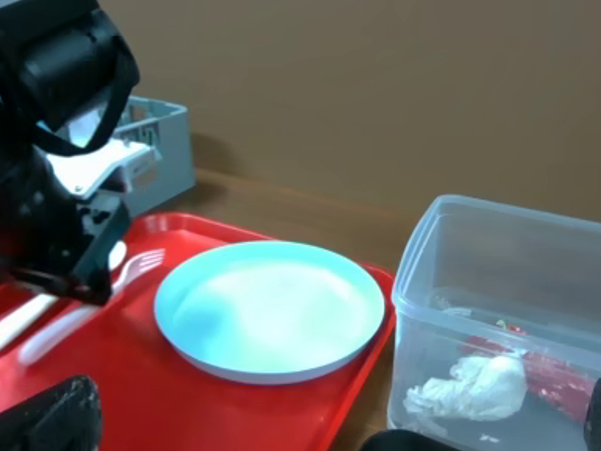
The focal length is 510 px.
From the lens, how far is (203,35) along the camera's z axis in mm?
646

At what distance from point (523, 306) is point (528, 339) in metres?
0.189

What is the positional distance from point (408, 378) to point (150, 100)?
50.2 cm

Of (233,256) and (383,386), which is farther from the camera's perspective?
(233,256)

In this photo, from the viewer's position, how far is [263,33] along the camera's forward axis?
2.001 feet

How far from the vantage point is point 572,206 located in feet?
1.750

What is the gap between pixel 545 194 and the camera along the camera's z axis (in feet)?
1.774

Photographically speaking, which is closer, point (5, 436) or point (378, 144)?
point (5, 436)

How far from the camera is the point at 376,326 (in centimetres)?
39.0

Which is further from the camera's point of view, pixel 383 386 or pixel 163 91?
pixel 163 91

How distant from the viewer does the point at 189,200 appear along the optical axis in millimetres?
629

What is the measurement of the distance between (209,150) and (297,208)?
0.174 meters

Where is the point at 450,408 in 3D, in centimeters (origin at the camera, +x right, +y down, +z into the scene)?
(8.9, 10.9, 29.6)

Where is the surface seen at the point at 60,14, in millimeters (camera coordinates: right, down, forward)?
(-122, -108, 266)

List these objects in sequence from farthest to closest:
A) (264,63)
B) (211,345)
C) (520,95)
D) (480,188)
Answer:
1. (264,63)
2. (480,188)
3. (520,95)
4. (211,345)

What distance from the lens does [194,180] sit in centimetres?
66.8

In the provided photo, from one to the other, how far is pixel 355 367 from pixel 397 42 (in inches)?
14.07

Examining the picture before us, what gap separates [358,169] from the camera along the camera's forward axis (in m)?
0.628

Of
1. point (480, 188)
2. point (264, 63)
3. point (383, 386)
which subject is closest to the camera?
point (383, 386)

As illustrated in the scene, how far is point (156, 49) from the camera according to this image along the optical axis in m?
0.686

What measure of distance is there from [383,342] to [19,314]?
27.6 centimetres

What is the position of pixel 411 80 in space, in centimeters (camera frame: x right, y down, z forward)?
(12.5, -16.2, 55.5)

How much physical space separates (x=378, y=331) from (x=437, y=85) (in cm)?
29.0
